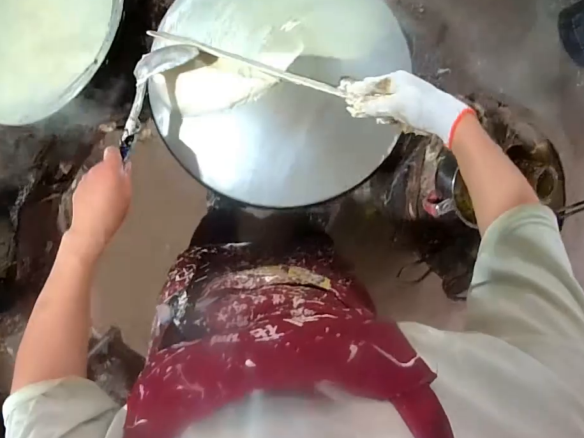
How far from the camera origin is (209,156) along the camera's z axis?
56.5 cm

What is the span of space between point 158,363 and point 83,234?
0.177m

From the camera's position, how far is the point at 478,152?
1.352 feet

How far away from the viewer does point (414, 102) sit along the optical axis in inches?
17.59

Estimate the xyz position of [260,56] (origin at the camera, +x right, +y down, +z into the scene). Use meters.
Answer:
(-0.041, -0.232, 0.528)

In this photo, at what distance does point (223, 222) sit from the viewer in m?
1.281

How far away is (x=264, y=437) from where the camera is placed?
22.0 cm

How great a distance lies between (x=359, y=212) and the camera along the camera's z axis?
52.17 inches

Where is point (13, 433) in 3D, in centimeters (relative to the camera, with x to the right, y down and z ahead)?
(-24.4, 19.9, 24.9)

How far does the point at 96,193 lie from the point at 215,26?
0.301m

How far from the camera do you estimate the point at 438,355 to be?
0.920ft

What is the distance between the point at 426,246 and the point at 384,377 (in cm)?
51.3

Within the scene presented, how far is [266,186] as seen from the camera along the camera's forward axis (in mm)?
585

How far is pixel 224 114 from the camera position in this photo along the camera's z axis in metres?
0.550

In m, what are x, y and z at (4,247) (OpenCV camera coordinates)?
(-0.937, 0.099, 1.039)

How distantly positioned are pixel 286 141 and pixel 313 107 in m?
0.063
